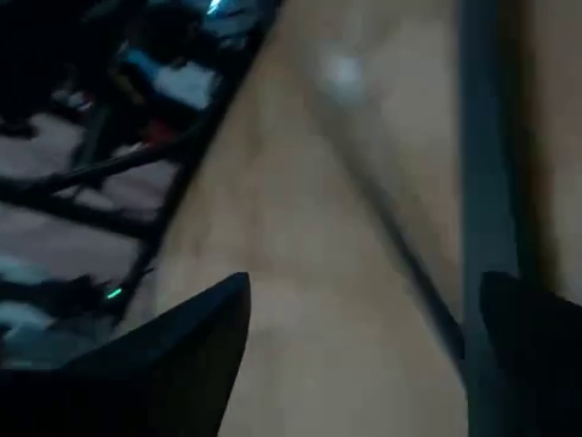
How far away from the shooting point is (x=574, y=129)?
0.123 meters

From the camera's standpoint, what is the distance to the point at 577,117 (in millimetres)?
123

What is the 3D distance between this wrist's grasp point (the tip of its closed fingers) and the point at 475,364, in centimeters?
5.4

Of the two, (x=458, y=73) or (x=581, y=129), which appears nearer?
(x=581, y=129)

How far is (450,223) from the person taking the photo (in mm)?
160

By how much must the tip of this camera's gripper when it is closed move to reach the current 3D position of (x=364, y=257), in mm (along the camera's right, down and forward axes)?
(18, 2, 97)

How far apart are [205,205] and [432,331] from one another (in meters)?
0.419

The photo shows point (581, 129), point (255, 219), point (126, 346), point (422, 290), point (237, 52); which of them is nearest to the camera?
point (126, 346)

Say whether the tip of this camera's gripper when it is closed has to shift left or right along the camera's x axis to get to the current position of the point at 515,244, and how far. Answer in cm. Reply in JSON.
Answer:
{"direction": "right", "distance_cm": 5.7}

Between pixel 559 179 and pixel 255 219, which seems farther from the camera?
pixel 255 219

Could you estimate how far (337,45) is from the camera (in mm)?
311

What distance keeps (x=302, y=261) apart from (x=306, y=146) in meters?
0.098

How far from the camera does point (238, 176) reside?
441 mm

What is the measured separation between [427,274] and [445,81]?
96mm

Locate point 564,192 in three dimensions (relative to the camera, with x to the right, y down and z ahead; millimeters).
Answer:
(90, -9, 120)

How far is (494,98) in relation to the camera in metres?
0.156

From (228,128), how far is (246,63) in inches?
4.00

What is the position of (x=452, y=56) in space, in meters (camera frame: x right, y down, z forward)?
(0.080, -0.080, 0.188)

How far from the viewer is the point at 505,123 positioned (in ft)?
0.491

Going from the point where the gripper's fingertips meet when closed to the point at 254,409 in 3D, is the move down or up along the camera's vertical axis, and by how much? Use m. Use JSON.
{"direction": "down", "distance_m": 0.107}

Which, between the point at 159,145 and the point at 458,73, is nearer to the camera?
the point at 458,73

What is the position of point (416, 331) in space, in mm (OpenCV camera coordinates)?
(52, 47, 159)

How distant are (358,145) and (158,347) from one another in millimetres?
200

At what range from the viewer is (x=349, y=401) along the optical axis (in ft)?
0.599

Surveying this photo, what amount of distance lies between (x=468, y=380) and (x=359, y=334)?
6.8cm

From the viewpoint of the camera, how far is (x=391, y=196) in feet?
0.657

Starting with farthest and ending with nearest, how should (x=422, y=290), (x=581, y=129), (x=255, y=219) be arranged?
1. (x=255, y=219)
2. (x=422, y=290)
3. (x=581, y=129)
